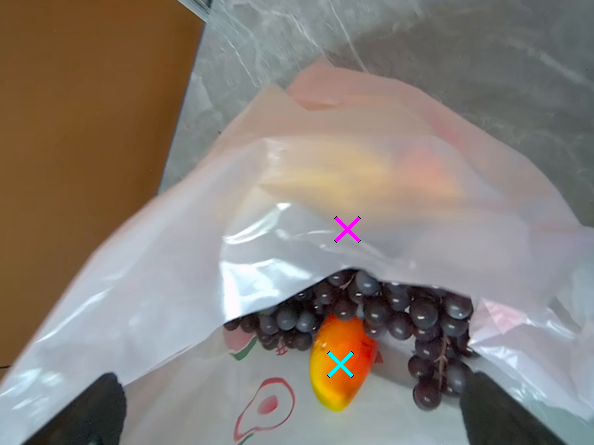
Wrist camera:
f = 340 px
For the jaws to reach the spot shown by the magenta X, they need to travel 2.2 cm right, 1.4 cm up and 5.7 cm forward.
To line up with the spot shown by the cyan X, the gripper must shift right.
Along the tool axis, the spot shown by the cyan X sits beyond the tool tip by 11.9 cm.
